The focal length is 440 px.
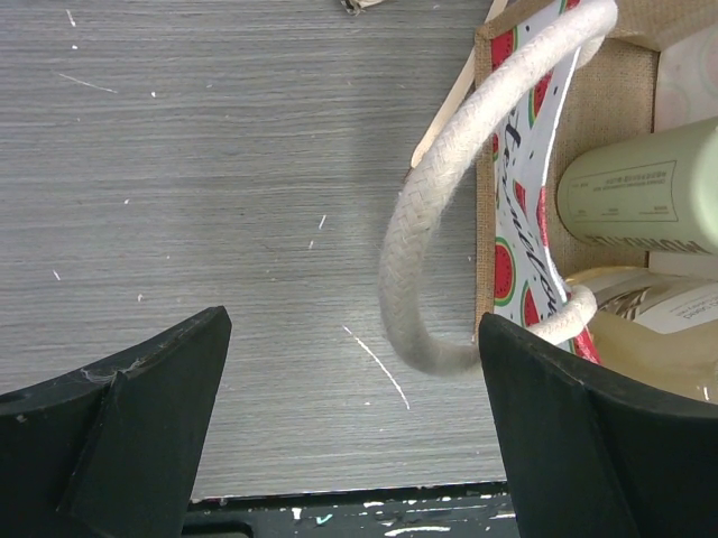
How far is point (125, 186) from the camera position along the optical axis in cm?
29.1

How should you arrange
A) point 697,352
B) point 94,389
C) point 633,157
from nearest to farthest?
point 94,389 → point 697,352 → point 633,157

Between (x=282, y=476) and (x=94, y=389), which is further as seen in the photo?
(x=282, y=476)

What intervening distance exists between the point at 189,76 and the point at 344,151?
11.3 centimetres

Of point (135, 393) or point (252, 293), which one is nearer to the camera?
point (135, 393)

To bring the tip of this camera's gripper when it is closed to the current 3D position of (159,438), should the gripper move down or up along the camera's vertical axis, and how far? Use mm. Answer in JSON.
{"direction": "down", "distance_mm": 21}

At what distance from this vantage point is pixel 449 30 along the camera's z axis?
0.295 metres

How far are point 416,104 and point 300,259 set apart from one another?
132mm

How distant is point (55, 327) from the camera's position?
29.7 centimetres

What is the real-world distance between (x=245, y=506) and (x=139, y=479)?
0.877 ft

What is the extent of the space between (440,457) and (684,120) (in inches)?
11.32

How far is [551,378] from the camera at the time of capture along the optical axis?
9.5 cm

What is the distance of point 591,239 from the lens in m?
0.297

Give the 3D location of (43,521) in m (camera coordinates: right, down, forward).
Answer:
(-0.049, 0.039, 0.067)

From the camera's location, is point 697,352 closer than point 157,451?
No

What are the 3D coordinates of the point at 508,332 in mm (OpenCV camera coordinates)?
(42, 17, 123)

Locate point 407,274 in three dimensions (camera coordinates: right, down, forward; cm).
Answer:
(1.2, 0.1, 10.5)

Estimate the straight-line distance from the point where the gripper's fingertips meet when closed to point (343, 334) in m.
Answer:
0.165

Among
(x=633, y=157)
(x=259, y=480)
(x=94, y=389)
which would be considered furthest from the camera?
(x=259, y=480)

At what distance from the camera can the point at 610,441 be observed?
7.3 centimetres

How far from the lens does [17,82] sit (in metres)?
0.279

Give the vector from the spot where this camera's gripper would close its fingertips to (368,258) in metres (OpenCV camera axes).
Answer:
(0.009, -0.026, 0.158)

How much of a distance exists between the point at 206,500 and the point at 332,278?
188mm

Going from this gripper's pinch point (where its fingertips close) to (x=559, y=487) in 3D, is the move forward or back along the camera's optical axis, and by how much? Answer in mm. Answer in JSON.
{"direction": "back", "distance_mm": 58}

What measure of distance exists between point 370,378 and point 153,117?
0.232 m

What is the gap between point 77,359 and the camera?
30.1cm

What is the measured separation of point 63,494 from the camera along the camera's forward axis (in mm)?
68
